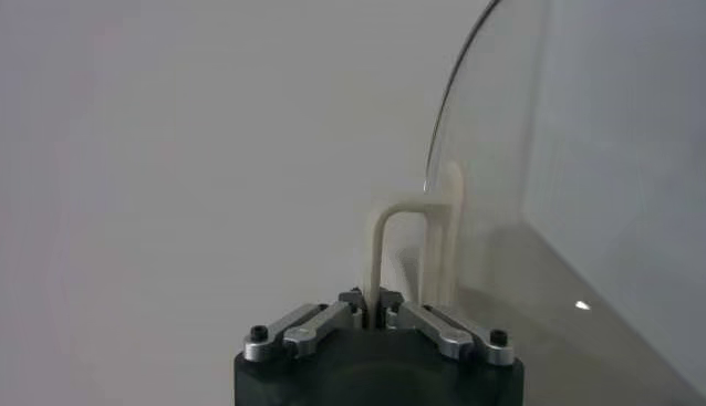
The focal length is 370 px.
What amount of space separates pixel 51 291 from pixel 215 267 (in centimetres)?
23.7

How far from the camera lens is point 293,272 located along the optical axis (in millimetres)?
514

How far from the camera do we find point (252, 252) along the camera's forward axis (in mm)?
508

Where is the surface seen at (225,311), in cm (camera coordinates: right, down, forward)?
(-18.5, 15.7, 52.5)

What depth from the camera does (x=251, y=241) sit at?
0.505m

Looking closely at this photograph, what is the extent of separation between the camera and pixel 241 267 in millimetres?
512

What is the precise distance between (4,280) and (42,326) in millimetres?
82

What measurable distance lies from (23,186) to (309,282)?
0.409 meters

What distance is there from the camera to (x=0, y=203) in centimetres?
49.8

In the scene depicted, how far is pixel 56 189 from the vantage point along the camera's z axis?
0.489m

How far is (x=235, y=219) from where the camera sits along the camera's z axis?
1.636 feet

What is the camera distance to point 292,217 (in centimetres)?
49.9

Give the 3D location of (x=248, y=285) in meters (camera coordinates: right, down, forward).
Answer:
(-0.149, 0.118, 0.518)

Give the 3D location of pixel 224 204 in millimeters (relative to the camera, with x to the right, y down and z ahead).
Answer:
(-175, 1, 494)

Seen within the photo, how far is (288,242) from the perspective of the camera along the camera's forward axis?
50.6 centimetres
